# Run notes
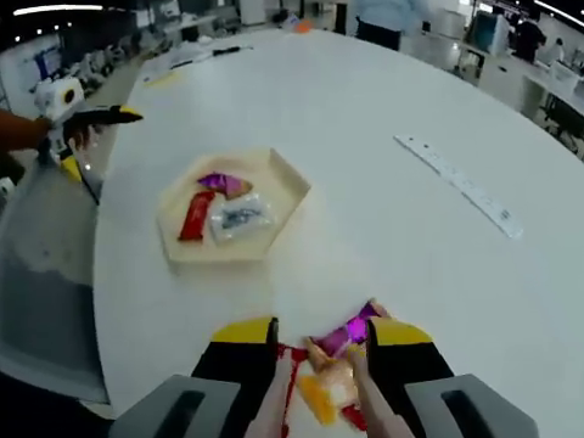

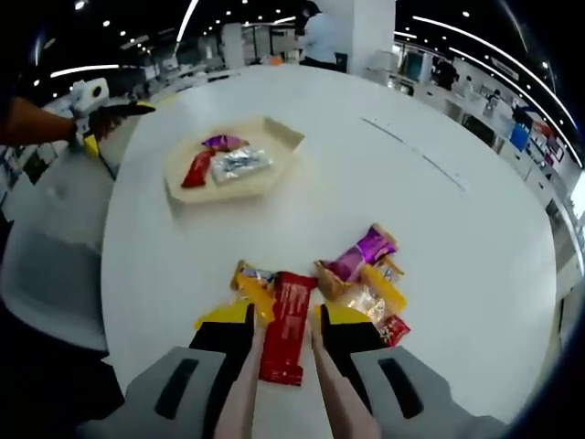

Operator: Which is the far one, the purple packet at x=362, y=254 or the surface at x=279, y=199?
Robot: surface at x=279, y=199
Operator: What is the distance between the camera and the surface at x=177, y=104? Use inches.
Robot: 24.7
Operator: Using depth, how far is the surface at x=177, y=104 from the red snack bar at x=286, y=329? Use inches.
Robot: 36.2
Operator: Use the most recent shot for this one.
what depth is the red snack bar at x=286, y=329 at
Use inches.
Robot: 5.1
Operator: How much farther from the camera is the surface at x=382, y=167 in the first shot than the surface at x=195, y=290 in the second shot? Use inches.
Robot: 9.4
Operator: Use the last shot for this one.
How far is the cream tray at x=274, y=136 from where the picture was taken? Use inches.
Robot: 12.2
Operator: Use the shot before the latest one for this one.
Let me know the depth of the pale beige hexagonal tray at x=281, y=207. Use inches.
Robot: 13.7
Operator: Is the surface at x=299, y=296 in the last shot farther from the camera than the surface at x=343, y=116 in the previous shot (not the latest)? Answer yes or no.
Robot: no
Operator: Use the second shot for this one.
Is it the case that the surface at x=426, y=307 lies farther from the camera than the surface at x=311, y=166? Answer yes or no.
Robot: no
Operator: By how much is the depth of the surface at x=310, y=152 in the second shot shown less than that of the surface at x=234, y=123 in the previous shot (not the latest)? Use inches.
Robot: 9.2
